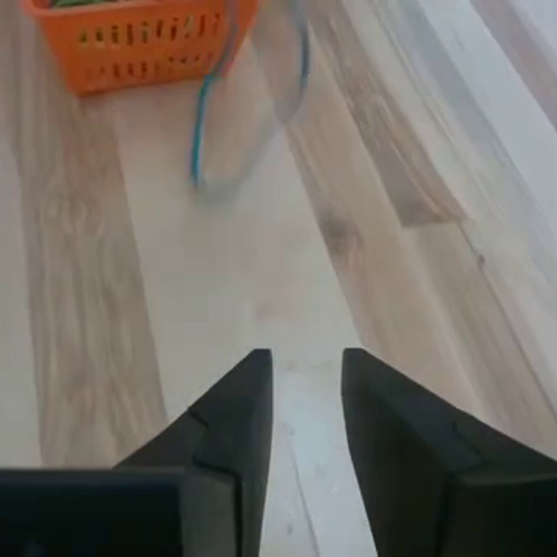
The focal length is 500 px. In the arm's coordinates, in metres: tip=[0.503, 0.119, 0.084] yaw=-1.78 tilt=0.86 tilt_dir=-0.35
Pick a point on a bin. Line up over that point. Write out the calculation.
Bin: at (143, 39)
Going straight down, the gripper lands at: (248, 446)
Offset right in the picture ~ -0.059 m
Offset up in the picture ~ 0.180 m
Picture right, in the arm's axes = (cos(yaw), sin(yaw)) = (cos(-1.78), sin(-1.78)) = (-0.208, -0.978)
Picture up, in the arm's axes = (-sin(yaw), cos(yaw)) = (0.978, -0.208)
Move = offset right * picture right + offset up * picture up = -0.059 * (-0.208, -0.978) + 0.180 * (0.978, -0.208) = (0.188, 0.020) m
New position = tip + move = (0.503, 0.119) + (0.188, 0.020) = (0.691, 0.139) m
Distance to move = sqrt(0.188**2 + 0.020**2) = 0.189 m
Already lined up (within 0.02 m)? 0.189 >= 0.02, so no
